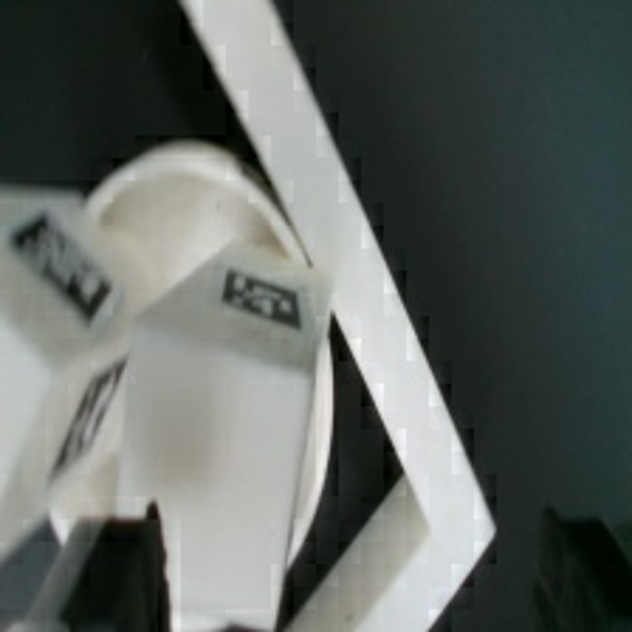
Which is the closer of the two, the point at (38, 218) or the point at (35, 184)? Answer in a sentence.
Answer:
The point at (38, 218) is closer to the camera.
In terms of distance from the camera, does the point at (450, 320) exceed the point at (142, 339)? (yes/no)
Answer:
yes
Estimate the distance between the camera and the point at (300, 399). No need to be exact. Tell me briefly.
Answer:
Depth: 9 cm.
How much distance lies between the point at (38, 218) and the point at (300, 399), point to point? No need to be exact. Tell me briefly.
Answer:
Looks like 8 cm.
